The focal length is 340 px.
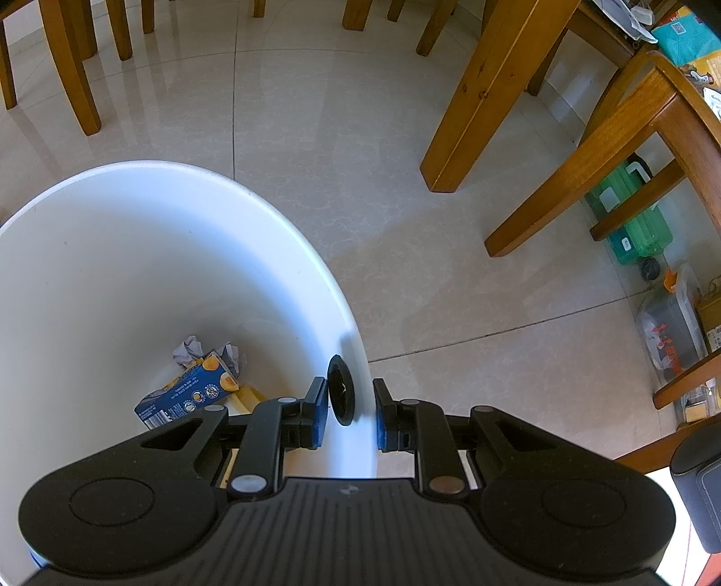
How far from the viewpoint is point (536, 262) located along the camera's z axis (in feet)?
1.766

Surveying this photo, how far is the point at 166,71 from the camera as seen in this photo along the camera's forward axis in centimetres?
53.9

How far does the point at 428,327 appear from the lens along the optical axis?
438 millimetres

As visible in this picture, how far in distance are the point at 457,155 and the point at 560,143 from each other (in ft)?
1.956

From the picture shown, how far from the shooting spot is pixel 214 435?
7.1cm

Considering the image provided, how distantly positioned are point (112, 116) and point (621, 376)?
113.9 centimetres

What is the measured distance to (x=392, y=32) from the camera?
2.705 feet

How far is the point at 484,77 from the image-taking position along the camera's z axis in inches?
13.20

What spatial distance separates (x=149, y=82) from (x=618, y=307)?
114.2cm

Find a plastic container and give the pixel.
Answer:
[671,325]

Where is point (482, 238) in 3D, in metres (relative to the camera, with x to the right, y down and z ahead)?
(0.204, -0.110, 0.524)

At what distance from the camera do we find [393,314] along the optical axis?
433 millimetres

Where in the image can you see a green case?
(647,230)

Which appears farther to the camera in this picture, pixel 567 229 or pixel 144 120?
pixel 567 229

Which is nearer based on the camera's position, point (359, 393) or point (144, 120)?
point (359, 393)

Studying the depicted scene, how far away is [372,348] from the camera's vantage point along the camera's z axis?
41.0cm

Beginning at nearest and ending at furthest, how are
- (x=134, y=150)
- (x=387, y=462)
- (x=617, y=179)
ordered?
(x=387, y=462) → (x=134, y=150) → (x=617, y=179)

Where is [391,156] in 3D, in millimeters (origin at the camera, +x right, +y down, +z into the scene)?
(56, -262, 549)

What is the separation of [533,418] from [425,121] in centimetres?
60.0
